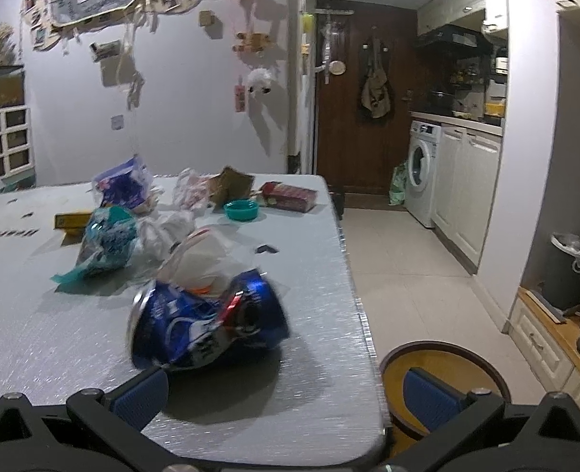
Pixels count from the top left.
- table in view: Yes.
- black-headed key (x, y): Black-headed key not found.
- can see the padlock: No.
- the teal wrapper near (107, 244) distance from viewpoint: 33.8 centimetres.
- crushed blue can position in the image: (208, 320)
